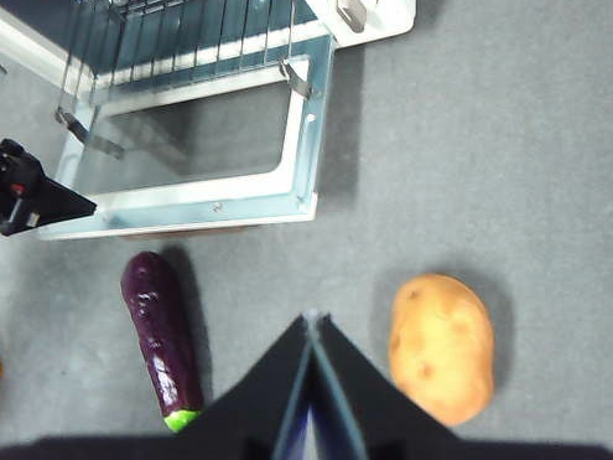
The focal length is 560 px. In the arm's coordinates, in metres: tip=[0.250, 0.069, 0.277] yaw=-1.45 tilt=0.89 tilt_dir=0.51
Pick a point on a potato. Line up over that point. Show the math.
Potato: at (443, 336)
Where the gripper would land: (494, 424)
Offset right in the picture ≈ -0.015 m
Offset up in the picture ≈ 0.044 m
Picture right, in the arm's axes = (cos(yaw), sin(yaw)) = (cos(-1.45), sin(-1.45)) = (0.121, -0.993)
Picture up, in the arm's axes = (-sin(yaw), cos(yaw)) = (0.993, 0.121)
Move = offset right × picture right + offset up × picture up = -0.015 × (0.121, -0.993) + 0.044 × (0.993, 0.121) = (0.042, 0.020) m
Target = tip + move = (0.250, 0.069) + (0.042, 0.020) = (0.292, 0.089) m
Distance to move = √(0.042² + 0.020²) = 0.047 m
Lined up before moving (within 0.02 m)? 0.047 ≥ 0.02, so no
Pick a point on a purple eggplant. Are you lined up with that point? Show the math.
Purple eggplant: at (151, 287)
Where the gripper would land: (494, 424)
Offset right in the picture ≈ -0.259 m
Offset up in the picture ≈ 0.112 m
Picture right, in the arm's axes = (cos(yaw), sin(yaw)) = (cos(-1.45), sin(-1.45)) = (0.121, -0.993)
Picture up, in the arm's axes = (-sin(yaw), cos(yaw)) = (0.993, 0.121)
Move = offset right × picture right + offset up × picture up = -0.259 × (0.121, -0.993) + 0.112 × (0.993, 0.121) = (0.080, 0.271) m
Target = tip + move = (0.250, 0.069) + (0.080, 0.271) = (0.330, 0.340) m
Distance to move = √(0.080² + 0.271²) = 0.283 m
Lined up (within 0.02 m)? 0.283 ≥ 0.02, so no
